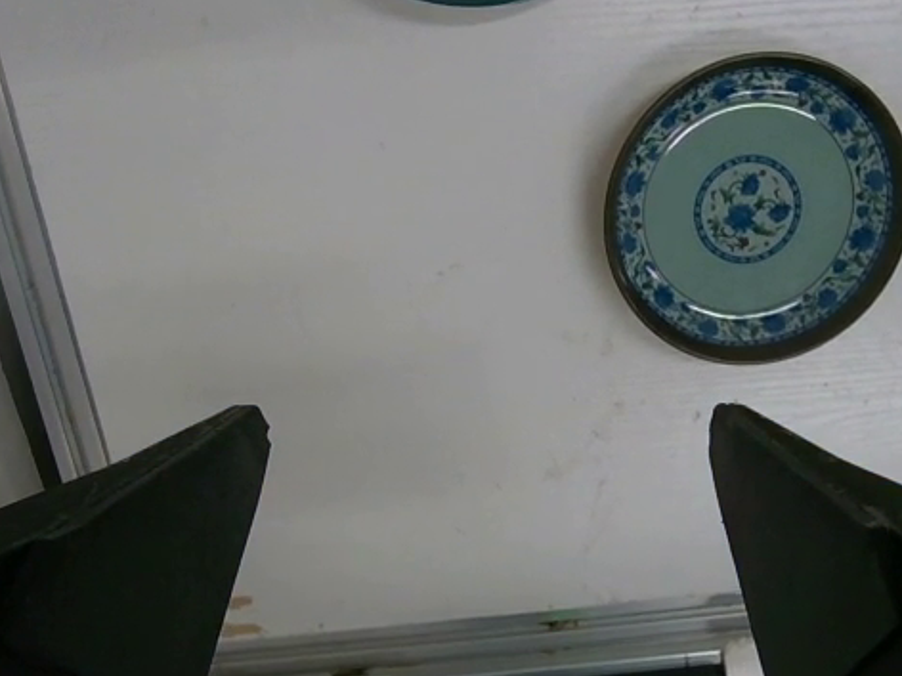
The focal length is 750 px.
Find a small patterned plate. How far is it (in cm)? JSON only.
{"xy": [759, 212], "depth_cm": 37.3}
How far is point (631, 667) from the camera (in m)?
0.457
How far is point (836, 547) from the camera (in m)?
0.093
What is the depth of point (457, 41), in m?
0.358
